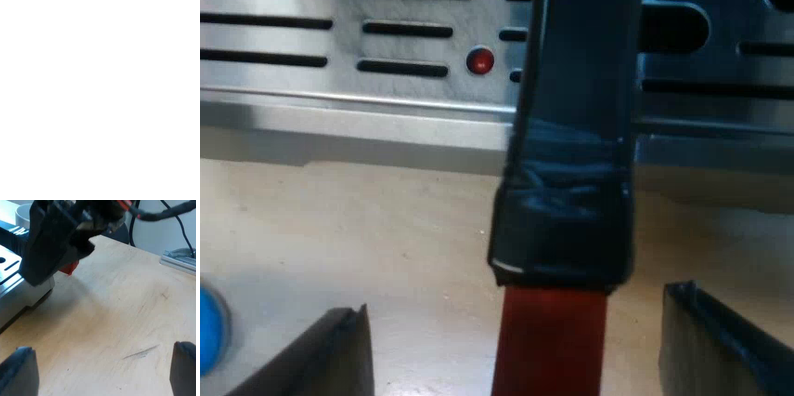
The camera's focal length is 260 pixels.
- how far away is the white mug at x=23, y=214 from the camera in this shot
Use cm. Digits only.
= 49.9
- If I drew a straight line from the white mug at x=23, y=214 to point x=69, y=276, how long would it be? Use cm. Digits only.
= 14.0
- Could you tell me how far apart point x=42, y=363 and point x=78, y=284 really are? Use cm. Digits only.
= 19.0
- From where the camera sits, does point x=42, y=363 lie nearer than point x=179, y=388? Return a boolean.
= false
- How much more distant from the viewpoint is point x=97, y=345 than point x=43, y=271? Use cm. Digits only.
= 12.2
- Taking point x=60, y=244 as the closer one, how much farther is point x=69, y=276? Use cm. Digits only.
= 28.6
